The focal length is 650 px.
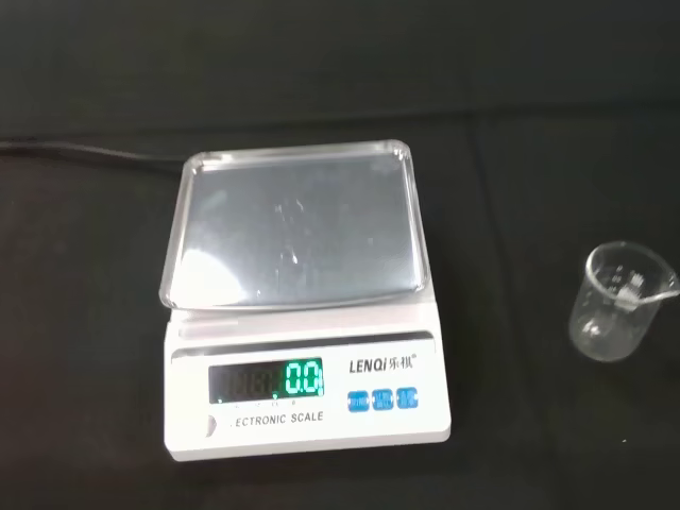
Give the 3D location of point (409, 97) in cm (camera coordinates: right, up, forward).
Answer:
(7.0, 16.8, 68.6)

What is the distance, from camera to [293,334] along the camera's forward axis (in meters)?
0.437

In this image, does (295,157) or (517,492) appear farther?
(295,157)

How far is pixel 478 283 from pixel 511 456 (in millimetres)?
144

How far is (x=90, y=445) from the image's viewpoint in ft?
1.464

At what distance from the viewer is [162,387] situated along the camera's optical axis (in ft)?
1.551

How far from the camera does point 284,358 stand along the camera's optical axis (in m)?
0.433

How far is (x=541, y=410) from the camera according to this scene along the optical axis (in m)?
0.450

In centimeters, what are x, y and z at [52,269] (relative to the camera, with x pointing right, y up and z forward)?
(-24.4, -1.1, 55.1)

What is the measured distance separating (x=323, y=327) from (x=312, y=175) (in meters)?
0.137

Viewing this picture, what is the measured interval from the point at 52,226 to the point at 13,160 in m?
0.111

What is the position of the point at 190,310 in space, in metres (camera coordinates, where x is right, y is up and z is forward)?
(-0.103, -0.037, 0.440)

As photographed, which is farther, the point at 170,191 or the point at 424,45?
the point at 424,45

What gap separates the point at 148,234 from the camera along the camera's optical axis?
0.572 meters

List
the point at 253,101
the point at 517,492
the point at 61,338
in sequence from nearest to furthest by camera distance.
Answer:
the point at 517,492 → the point at 61,338 → the point at 253,101

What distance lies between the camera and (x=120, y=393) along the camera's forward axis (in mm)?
471

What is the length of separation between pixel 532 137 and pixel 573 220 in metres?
0.112

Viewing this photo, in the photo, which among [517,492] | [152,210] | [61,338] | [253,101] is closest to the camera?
[517,492]

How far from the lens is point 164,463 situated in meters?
0.436

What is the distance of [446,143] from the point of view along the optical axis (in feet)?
2.084

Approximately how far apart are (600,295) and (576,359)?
0.237ft

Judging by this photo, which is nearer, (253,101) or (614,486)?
(614,486)

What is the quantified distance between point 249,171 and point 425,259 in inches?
6.53
